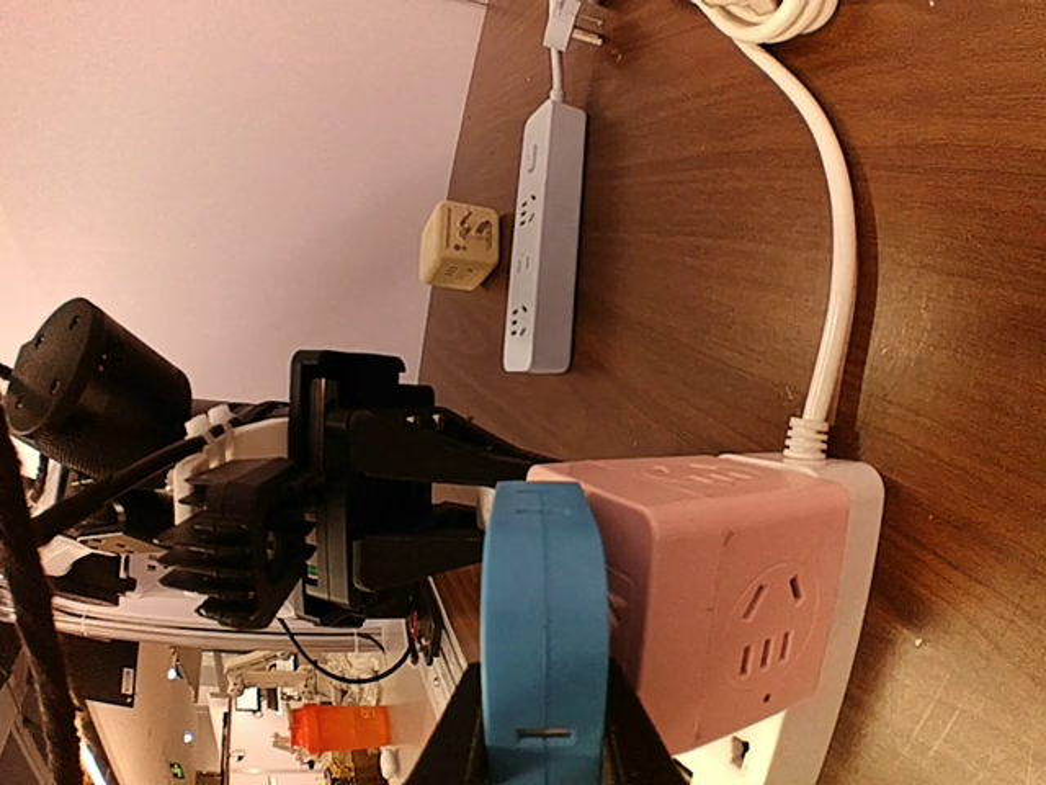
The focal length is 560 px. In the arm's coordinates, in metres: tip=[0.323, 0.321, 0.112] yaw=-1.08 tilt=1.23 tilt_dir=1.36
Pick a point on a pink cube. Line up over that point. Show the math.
Pink cube: at (726, 589)
Where the gripper would land: (727, 648)
Error right in the picture ≈ 0.008 m
Error up in the picture ≈ 0.016 m
Picture right, in the arm's axes = (cos(yaw), sin(yaw)) = (cos(-1.08), sin(-1.08)) = (0.471, -0.882)
Picture up, in the arm's axes = (-sin(yaw), cos(yaw)) = (0.882, 0.471)
Move = error right × picture right + error up × picture up = 0.008 × (0.471, -0.882) + 0.016 × (0.882, 0.471) = (0.018, 0.000) m
New position = tip + move = (0.323, 0.321) + (0.018, 0.000) = (0.341, 0.321) m
Length of the move = √(0.018² + 0.000²) = 0.018 m
Lined up before moving (within 0.02 m)? 0.018 < 0.02, so yes
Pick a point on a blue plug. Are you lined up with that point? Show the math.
Blue plug: at (548, 632)
Where the gripper would land: (727, 648)
Error right in the picture ≈ 0.024 m (measured in the arm's xy plane; from this camera angle, the point appears left of the landing spot)
Error up in the picture ≈ 0.015 m
Picture right, in the arm's axes = (cos(yaw), sin(yaw)) = (cos(-1.08), sin(-1.08)) = (0.471, -0.882)
Picture up, in the arm's axes = (-sin(yaw), cos(yaw)) = (0.882, 0.471)
Move = error right × picture right + error up × picture up = 0.024 × (0.471, -0.882) + 0.015 × (0.882, 0.471) = (0.025, -0.014) m
New position = tip + move = (0.323, 0.321) + (0.025, -0.014) = (0.348, 0.307) m
Length of the move = √(0.025² + (-0.014)²) = 0.029 m
Lined up (within 0.02 m)? 0.029 ≥ 0.02, so no
